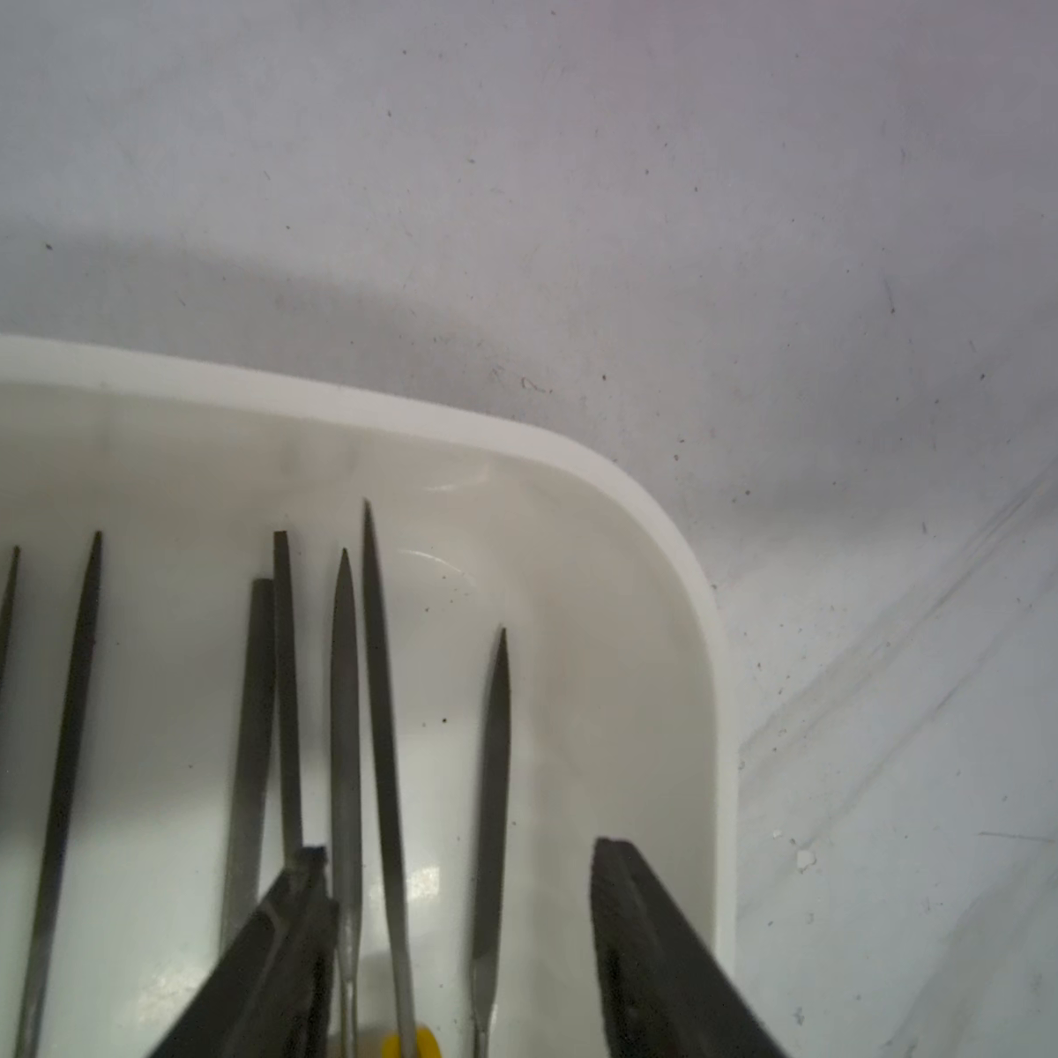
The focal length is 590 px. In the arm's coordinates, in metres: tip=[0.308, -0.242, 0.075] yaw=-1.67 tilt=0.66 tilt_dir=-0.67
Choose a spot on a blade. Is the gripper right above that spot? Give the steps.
Blade: at (382, 725)
Spot straight below the gripper: (358, 763)
Gap right in the image ≈ 0.007 m
Gap up in the image ≈ 0.008 m
Image right, in the arm's axes = (cos(yaw), sin(yaw)) = (cos(-1.67), sin(-1.67)) = (-0.099, -0.995)
Image up, in the arm's axes = (-sin(yaw), cos(yaw)) = (0.995, -0.099)
Move = gap right × image right + gap up × image up = 0.007 × (-0.099, -0.995) + 0.008 × (0.995, -0.099) = (0.007, -0.008) m
Target = tip + move = (0.308, -0.242) + (0.007, -0.008) = (0.315, -0.250) m
Length of the move = √(0.007² + (-0.008)²) = 0.011 m
Lined up (within 0.02 m)? 0.011 < 0.02, so yes
